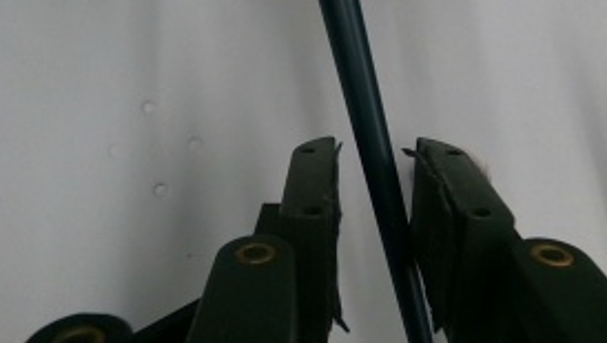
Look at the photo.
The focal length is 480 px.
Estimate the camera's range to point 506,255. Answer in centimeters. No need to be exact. 7
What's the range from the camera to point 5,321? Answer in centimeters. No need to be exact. 10
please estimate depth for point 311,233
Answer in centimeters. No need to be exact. 7
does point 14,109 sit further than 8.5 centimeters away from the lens Yes
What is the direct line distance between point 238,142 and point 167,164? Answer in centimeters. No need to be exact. 2
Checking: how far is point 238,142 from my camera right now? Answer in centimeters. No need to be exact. 14
